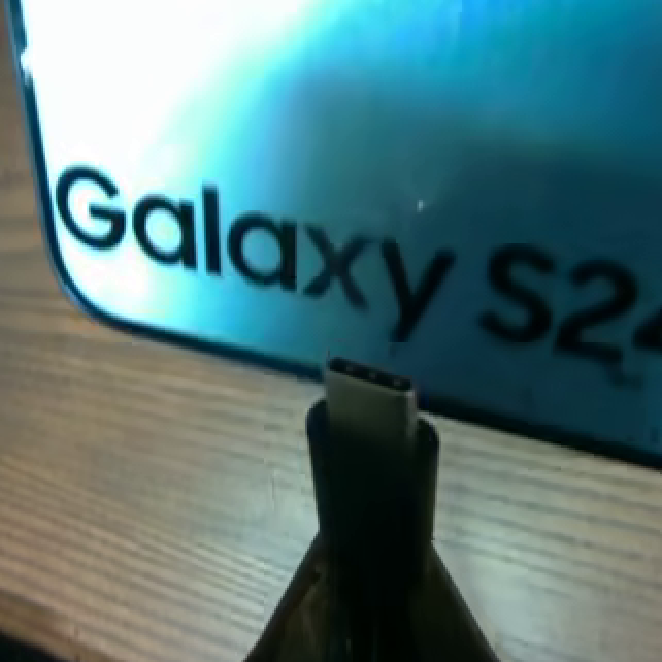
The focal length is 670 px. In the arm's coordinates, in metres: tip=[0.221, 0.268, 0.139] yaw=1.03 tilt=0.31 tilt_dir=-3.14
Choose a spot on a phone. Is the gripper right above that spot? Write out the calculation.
Phone: at (512, 172)
Going straight down, the gripper lands at: (459, 343)
Offset right in the image ≈ 0.015 m
Offset up in the image ≈ 0.052 m
Image right, in the arm's axes = (cos(yaw), sin(yaw)) = (cos(1.03), sin(1.03)) = (0.515, 0.857)
Image up, in the arm's axes = (-sin(yaw), cos(yaw)) = (-0.857, 0.515)
Move = offset right × image right + offset up × image up = 0.015 × (0.515, 0.857) + 0.052 × (-0.857, 0.515) = (-0.037, 0.040) m
Target = tip + move = (0.221, 0.268) + (-0.037, 0.040) = (0.184, 0.308) m
Distance to move = √((-0.037)² + 0.040²) = 0.054 m
Lined up (within 0.02 m)? 0.054 ≥ 0.02, so no
